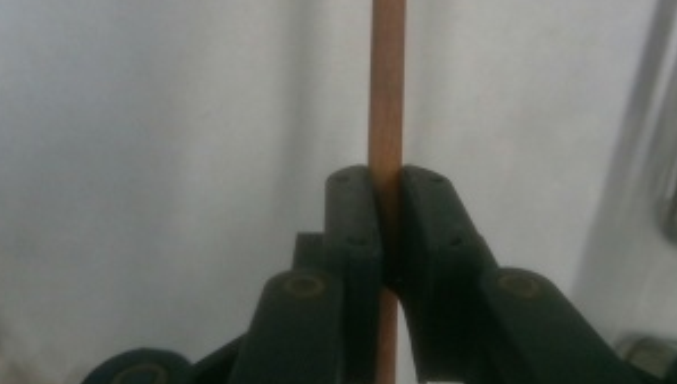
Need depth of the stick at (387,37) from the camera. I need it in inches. 3.4 in
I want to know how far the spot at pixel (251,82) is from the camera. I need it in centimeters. 13.6 cm
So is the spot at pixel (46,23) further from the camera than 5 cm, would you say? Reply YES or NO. YES
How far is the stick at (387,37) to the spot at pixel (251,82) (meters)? 0.059 m
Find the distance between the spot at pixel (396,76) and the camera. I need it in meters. 0.089 m
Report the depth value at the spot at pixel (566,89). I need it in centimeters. 15.0 cm
